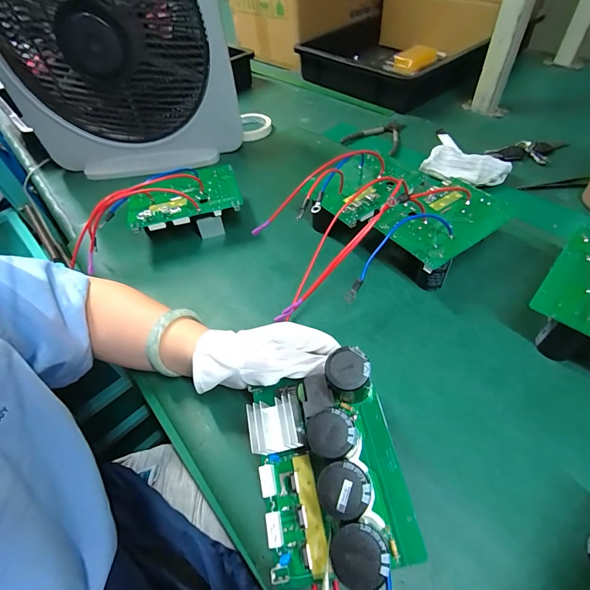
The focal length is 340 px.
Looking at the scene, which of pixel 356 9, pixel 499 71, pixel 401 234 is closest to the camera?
pixel 401 234

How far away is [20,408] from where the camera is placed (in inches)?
9.28

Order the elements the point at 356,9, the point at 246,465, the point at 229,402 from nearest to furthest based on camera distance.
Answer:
the point at 246,465
the point at 229,402
the point at 356,9

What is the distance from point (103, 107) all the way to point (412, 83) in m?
0.578

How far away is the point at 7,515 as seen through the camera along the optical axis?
20.4 cm

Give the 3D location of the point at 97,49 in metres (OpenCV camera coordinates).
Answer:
(-0.294, -0.366, 0.504)

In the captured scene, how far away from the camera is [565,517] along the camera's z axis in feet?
0.871

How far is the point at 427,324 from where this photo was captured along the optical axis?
39.1 centimetres

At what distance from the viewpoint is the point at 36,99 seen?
55.9cm

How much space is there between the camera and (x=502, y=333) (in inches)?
14.88

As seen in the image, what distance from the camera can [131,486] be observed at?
0.376m

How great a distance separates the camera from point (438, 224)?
415 mm

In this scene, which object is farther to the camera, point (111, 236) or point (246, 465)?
point (111, 236)

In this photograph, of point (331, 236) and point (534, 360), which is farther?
point (331, 236)

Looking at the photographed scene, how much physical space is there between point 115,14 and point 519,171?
2.180 ft

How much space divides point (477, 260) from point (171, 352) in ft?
1.286

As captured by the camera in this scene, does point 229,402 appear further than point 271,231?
No

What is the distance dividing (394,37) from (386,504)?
1201 millimetres

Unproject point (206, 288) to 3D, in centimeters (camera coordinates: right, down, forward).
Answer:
(-11.8, -0.8, 45.0)

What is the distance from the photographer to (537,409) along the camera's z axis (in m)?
0.322

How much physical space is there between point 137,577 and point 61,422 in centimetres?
17.6

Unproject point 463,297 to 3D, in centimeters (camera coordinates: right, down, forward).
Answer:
(20.5, 0.4, 41.3)

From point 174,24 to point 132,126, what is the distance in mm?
188
